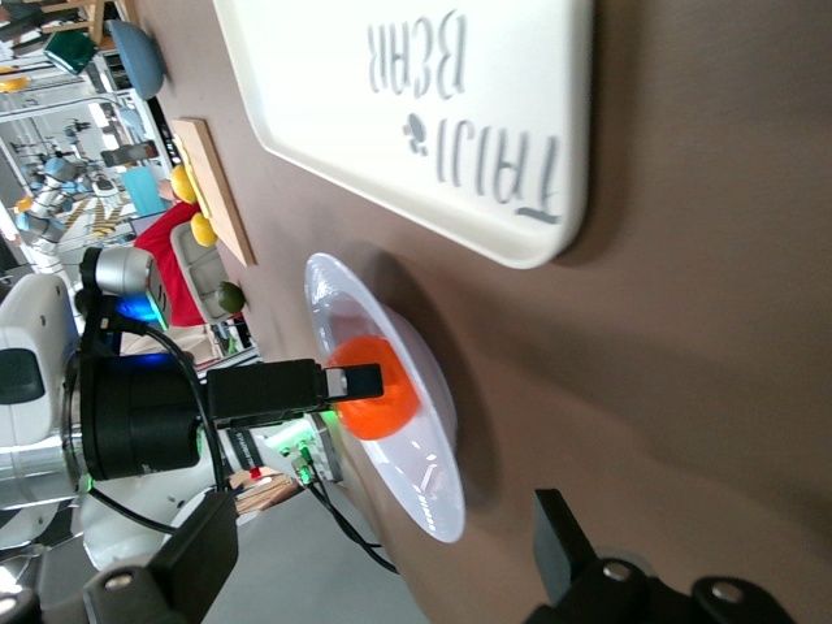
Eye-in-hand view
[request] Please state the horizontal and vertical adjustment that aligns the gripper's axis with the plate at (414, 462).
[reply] 0.9 cm to the right and 8.0 cm down
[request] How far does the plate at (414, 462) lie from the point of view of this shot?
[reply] 38.9 cm
